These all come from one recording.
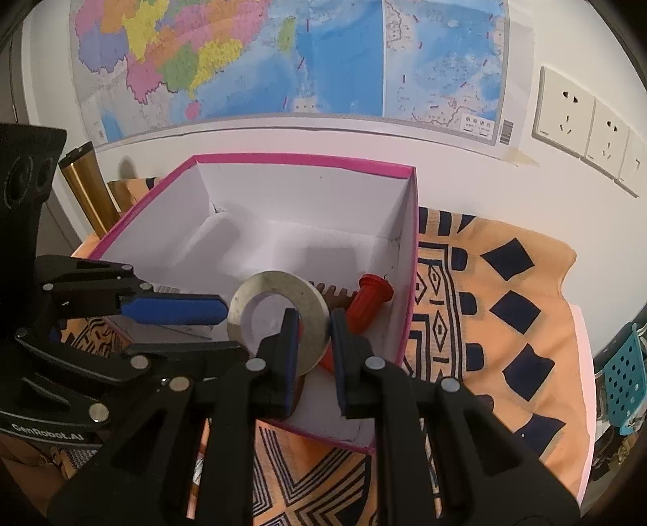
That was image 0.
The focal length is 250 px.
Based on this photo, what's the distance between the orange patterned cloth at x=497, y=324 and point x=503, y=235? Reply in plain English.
They're about 10.5 cm apart.
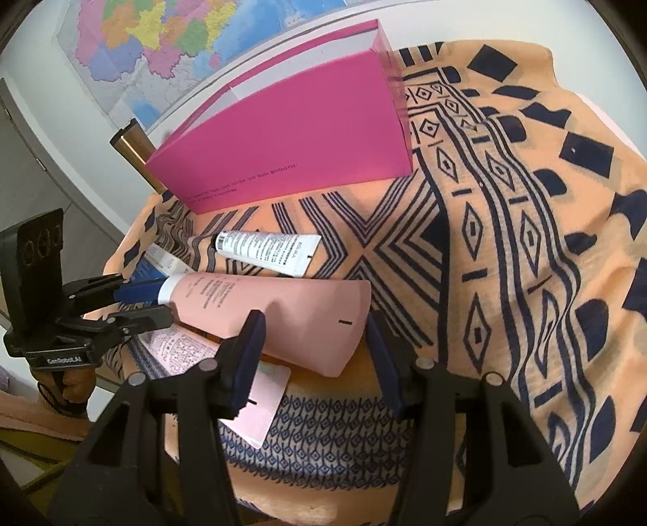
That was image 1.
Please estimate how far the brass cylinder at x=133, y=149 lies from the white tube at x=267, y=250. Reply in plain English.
They're about 48.7 cm apart.
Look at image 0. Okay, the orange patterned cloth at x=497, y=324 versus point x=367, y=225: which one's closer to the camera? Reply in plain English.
the orange patterned cloth at x=497, y=324
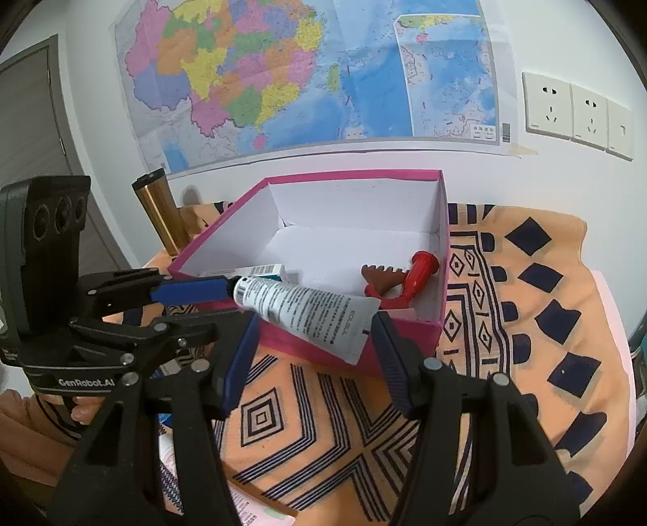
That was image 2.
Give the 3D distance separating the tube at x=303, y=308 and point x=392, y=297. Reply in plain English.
It's about 17.6 cm.
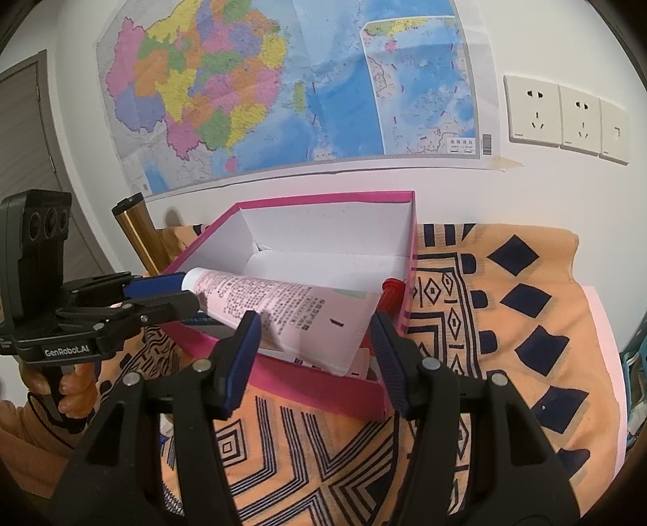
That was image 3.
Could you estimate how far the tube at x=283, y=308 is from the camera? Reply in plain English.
12.8 cm from the camera.
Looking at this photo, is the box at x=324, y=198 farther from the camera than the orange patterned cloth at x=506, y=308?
Yes.
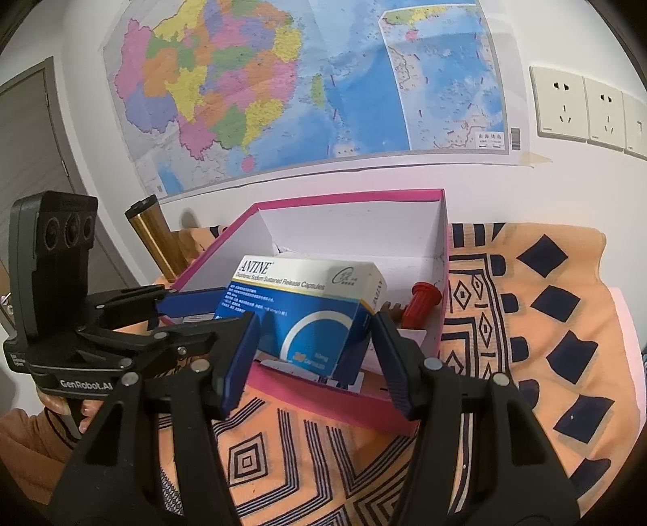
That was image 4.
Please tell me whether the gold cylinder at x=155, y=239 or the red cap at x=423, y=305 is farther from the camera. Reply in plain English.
That would be the gold cylinder.
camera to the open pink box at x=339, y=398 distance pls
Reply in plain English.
I'd estimate 13.1 cm.
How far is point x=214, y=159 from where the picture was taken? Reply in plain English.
Close to 44.3 cm.
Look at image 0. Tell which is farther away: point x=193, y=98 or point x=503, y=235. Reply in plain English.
Probably point x=193, y=98.
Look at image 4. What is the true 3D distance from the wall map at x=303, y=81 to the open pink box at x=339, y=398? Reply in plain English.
Around 35.5 cm.
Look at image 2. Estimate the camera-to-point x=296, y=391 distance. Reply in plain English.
I'd say 22.0 cm.
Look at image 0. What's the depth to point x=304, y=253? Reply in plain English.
Roughly 29.8 cm from the viewpoint.
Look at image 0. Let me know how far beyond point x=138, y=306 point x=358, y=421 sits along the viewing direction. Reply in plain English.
The gap is 6.5 cm.
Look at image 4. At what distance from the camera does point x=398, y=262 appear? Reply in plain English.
Point x=398, y=262 sits about 33.3 cm away.
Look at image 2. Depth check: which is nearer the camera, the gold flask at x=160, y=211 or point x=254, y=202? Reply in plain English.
Point x=254, y=202.
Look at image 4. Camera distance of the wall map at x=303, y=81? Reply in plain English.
The wall map at x=303, y=81 sits about 28.0 cm away.
